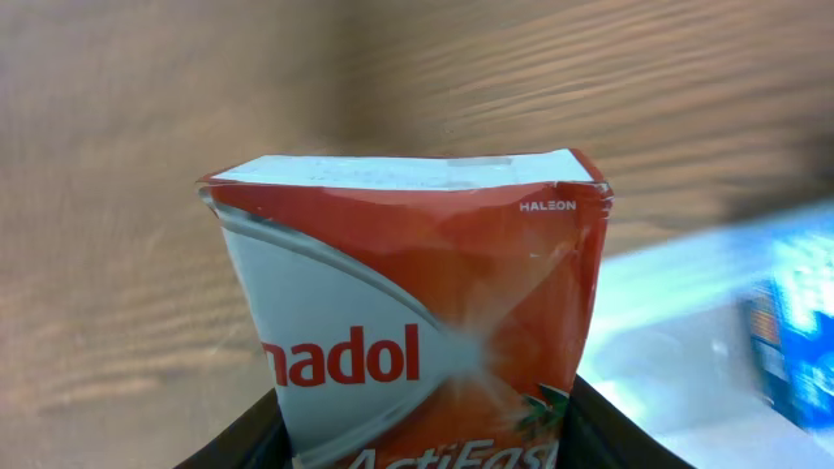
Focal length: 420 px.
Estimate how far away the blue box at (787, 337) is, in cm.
22.5
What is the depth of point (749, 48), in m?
0.225
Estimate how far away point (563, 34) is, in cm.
22.7
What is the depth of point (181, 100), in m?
0.236
